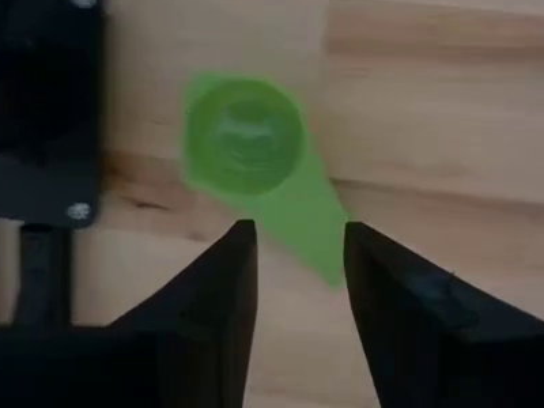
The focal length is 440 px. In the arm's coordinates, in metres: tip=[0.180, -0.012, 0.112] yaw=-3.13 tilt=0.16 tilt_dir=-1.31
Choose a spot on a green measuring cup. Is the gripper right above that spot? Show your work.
Green measuring cup: at (250, 158)
Going straight down, the gripper lands at: (297, 166)
Gap right in the image ≈ -0.022 m
Gap up in the image ≈ 0.002 m
Image right, in the arm's axes = (cos(yaw), sin(yaw)) = (cos(-3.13), sin(-3.13)) = (-1.000, -0.012)
Image up, in the arm's axes = (-sin(yaw), cos(yaw)) = (0.012, -1.000)
Move = gap right · image right + gap up · image up = -0.022 · (-1.000, -0.012) + 0.002 · (0.012, -1.000) = (0.022, -0.002) m
New position = tip + move = (0.180, -0.012) + (0.022, -0.002) = (0.202, -0.014) m
Length of the move = √(0.022² + (-0.002)²) = 0.022 m
Lined up (within 0.02 m)? 0.022 ≥ 0.02, so no
